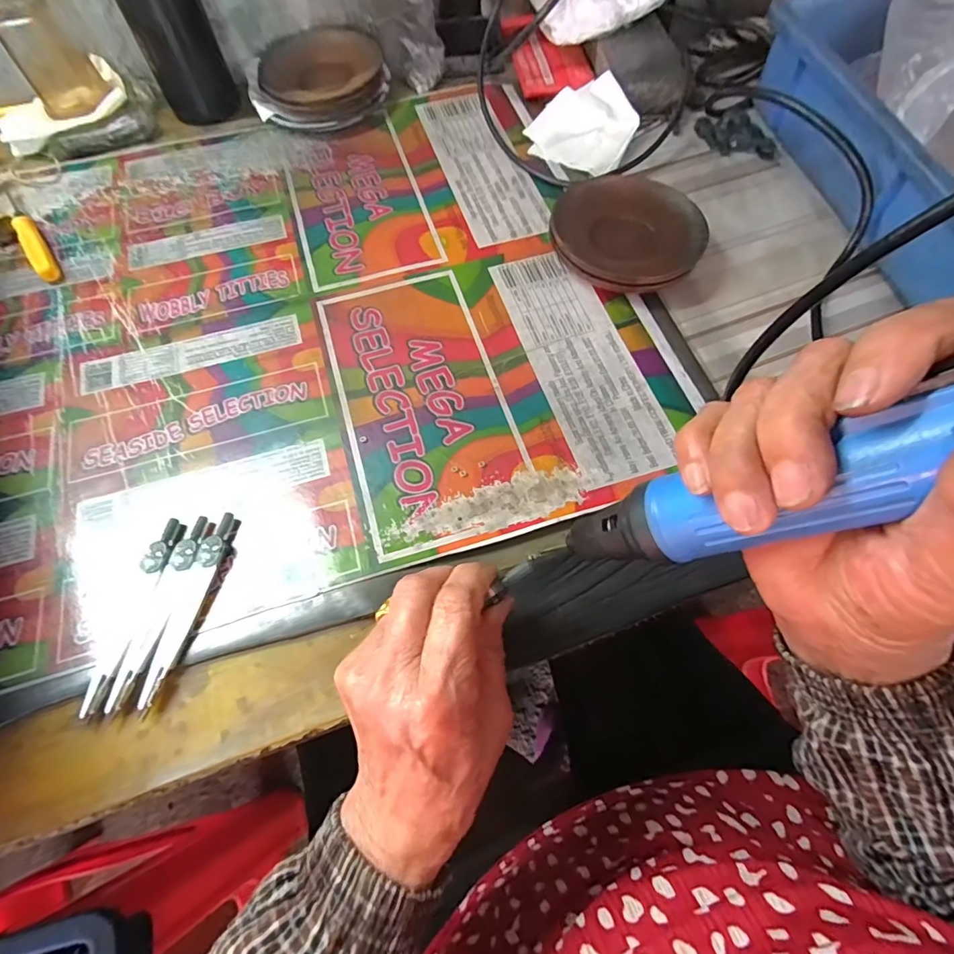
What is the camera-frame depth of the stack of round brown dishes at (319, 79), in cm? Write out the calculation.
Edges: (249, 78), (390, 78)
Actual span across the view ≈ 14.0 cm
Apparent span = 390 - 249 = 141 px
Focal length ≈ 500 px
Depth = focal length * actual span / apparent span = 500 * 14.0 / 141 = 49.6 cm
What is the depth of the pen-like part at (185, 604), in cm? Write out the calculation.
Edges: (234, 517), (136, 712)
Actual span across the view ≈ 12.3 cm
Apparent span = sqrt((234 - 136)^2 + (712 - 517)^2) = 218 px
Depth = focal length * actual span / apparent span = 500 * 12.3 / 218 = 28.2 cm
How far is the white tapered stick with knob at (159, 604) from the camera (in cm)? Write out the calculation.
Edges: (203, 516), (110, 717)
Actual span across the view ≈ 12.4 cm
Apparent span = sqrt((203 - 110)^2 + (717 - 516)^2) = 221 px
Depth = focal length * actual span / apparent span = 500 * 12.4 / 221 = 28.1 cm
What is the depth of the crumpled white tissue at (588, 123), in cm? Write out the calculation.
Edges: (529, 153), (624, 92)
Actual span across the view ≈ 10.3 cm
Apparent span = sqrt((624 - 529)^2 + (153 - 92)^2) = 113 px
Depth = focal length * actual span / apparent span = 500 * 10.3 / 113 = 45.6 cm
